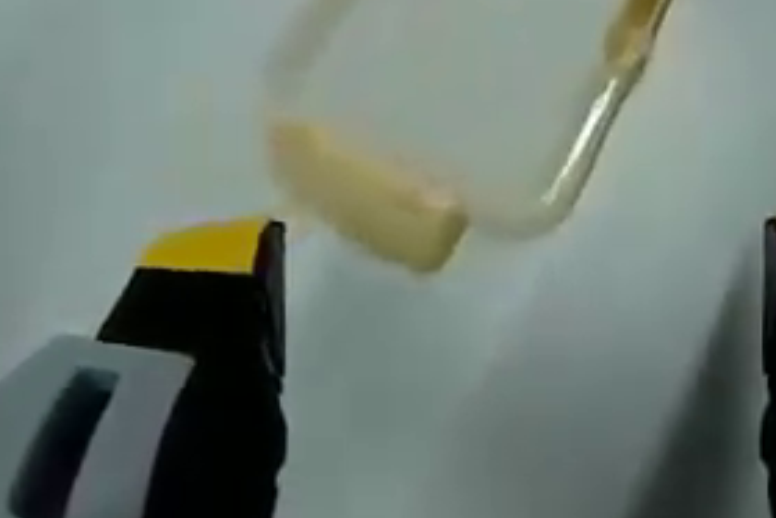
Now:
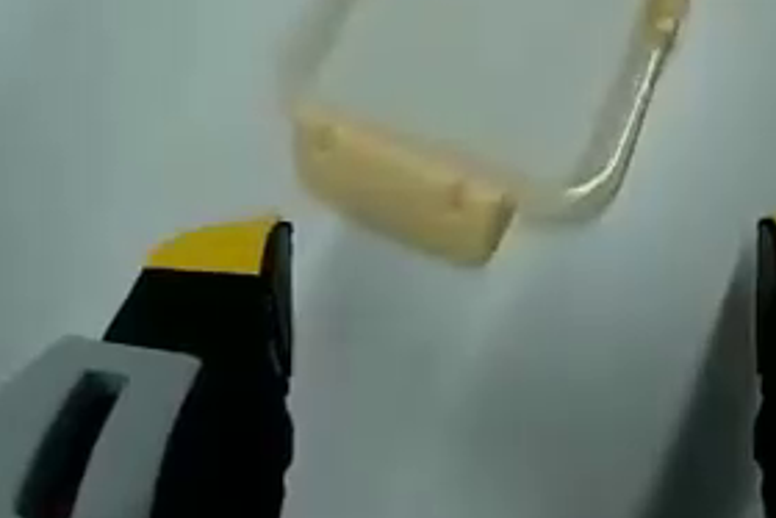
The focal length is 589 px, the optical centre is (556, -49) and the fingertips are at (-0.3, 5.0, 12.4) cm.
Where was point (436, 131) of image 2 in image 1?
[406, 144]
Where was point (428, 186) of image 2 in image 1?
[388, 193]
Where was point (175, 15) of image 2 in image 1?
[174, 16]
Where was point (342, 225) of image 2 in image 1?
[311, 226]
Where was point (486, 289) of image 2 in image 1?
[441, 295]
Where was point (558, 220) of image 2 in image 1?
[513, 232]
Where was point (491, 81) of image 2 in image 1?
[461, 99]
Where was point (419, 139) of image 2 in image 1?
[389, 150]
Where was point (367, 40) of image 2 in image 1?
[349, 53]
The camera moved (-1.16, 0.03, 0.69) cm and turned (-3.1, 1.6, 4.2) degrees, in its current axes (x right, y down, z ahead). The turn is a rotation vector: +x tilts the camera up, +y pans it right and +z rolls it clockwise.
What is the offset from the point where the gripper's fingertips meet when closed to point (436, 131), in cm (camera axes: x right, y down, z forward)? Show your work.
Match in image 1: (406, 144)
Lens distortion: too large to triangulate
Depth by eye ≈ 16.2 cm
Right of the camera ≈ -3.5 cm
Down from the camera ≈ 5.2 cm
From the fingertips = (right, down, depth) - fingertips = (-3.5, 5.2, 16.2) - (-0.3, 5.0, 12.4) = (-3.2, 0.2, 3.8) cm
Is that point where the fingertips would close? no
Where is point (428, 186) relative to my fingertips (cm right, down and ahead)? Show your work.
Match in image 1: (388, 193)
Lens distortion: too large to triangulate
Depth by eye ≈ 14.6 cm
Right of the camera ≈ -3.4 cm
Down from the camera ≈ 6.3 cm
From the fingertips = (right, down, depth) - fingertips = (-3.4, 6.3, 14.6) - (-0.3, 5.0, 12.4) = (-3.1, 1.3, 2.2) cm
Is that point where the fingertips would close? no
